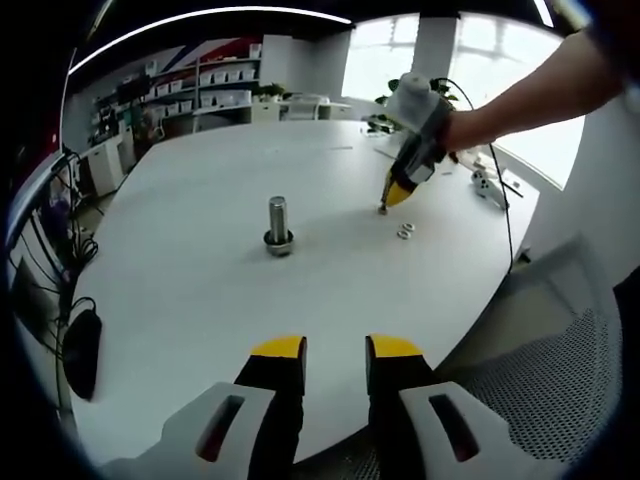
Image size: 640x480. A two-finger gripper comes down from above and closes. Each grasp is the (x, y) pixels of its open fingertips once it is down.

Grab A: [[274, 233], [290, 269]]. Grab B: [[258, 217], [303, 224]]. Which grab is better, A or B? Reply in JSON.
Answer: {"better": "B", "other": "misses"}

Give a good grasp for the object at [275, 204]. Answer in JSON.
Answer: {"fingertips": [[260, 225], [296, 225]]}

